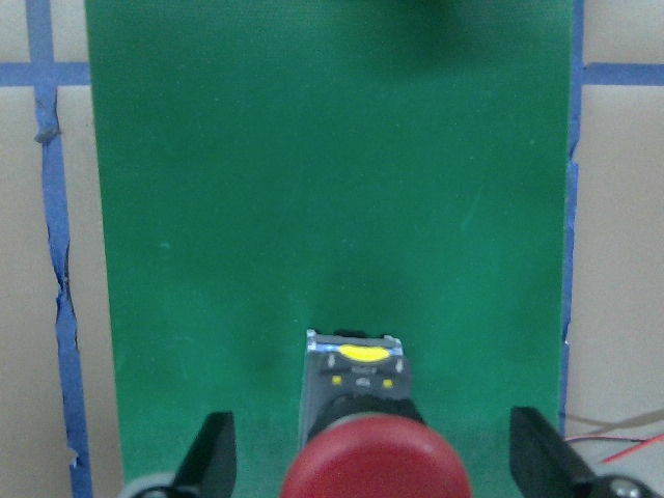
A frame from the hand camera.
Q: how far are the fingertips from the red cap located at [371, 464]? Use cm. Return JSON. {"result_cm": 4}
